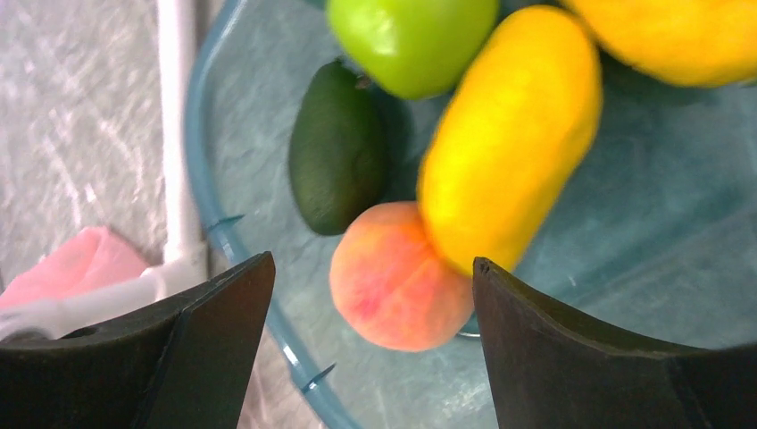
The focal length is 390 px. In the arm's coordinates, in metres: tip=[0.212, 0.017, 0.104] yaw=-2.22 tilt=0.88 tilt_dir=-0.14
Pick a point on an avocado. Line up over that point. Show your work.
Avocado: pixel (337, 147)
Where the gripper would land: (414, 243)
Offset right in the picture ≈ -0.049 m
Offset up in the picture ≈ 0.045 m
Picture right, in the arm's axes = (cos(yaw), sin(yaw)) = (cos(-2.22), sin(-2.22)) = (-0.605, -0.797)
Picture up, in the arm's axes = (-sin(yaw), cos(yaw)) = (0.797, -0.605)
Move = offset right * picture right + offset up * picture up = -0.049 * (-0.605, -0.797) + 0.045 * (0.797, -0.605) = (0.066, 0.012) m
Goal = tip + move = (0.212, 0.017) + (0.066, 0.012) = (0.278, 0.029) m
Distance to move = sqrt(0.066^2 + 0.012^2) = 0.067 m
Lined up before the move (within 0.02 m)? 0.067 >= 0.02, so no
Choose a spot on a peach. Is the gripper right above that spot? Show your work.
Peach: pixel (397, 281)
Where the gripper would land: (414, 243)
Offset right in the picture ≈ -0.005 m
Offset up in the picture ≈ -0.017 m
Picture right, in the arm's axes = (cos(yaw), sin(yaw)) = (cos(-2.22), sin(-2.22)) = (-0.605, -0.797)
Picture up, in the arm's axes = (-sin(yaw), cos(yaw)) = (0.797, -0.605)
Move = offset right * picture right + offset up * picture up = -0.005 * (-0.605, -0.797) + (-0.017) * (0.797, -0.605) = (-0.011, 0.014) m
Goal = tip + move = (0.212, 0.017) + (-0.011, 0.014) = (0.201, 0.031) m
Distance to move = sqrt((-0.011)^2 + 0.014^2) = 0.018 m
Lined up (within 0.02 m)? 0.018 < 0.02, so yes
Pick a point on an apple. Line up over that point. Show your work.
Apple: pixel (411, 40)
Where the gripper would land: (414, 243)
Offset right in the picture ≈ 0.001 m
Offset up in the picture ≈ 0.088 m
Picture right, in the arm's axes = (cos(yaw), sin(yaw)) = (cos(-2.22), sin(-2.22)) = (-0.605, -0.797)
Picture up, in the arm's axes = (-sin(yaw), cos(yaw)) = (0.797, -0.605)
Move = offset right * picture right + offset up * picture up = 0.001 * (-0.605, -0.797) + 0.088 * (0.797, -0.605) = (0.070, -0.054) m
Goal = tip + move = (0.212, 0.017) + (0.070, -0.054) = (0.282, -0.037) m
Distance to move = sqrt(0.070^2 + (-0.054)^2) = 0.088 m
Lined up before the move (within 0.02 m)? 0.088 >= 0.02, so no
